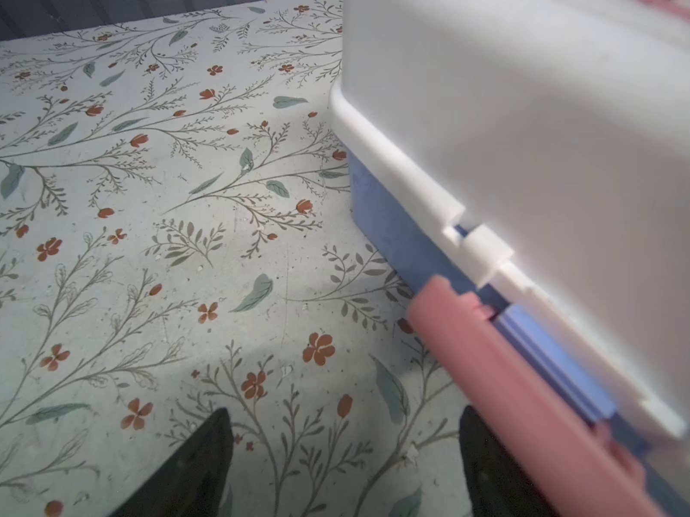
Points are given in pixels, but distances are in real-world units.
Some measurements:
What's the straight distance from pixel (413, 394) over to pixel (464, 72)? About 5.0 inches, straight-line.
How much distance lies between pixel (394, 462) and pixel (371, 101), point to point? Just about 5.5 inches.
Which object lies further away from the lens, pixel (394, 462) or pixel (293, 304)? Farther: pixel (293, 304)
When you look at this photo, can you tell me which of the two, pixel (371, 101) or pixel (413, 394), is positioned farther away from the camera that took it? Probably pixel (413, 394).
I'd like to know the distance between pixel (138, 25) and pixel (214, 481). That's roughly 19.0 inches.
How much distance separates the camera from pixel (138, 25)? It's 14.1 inches away.
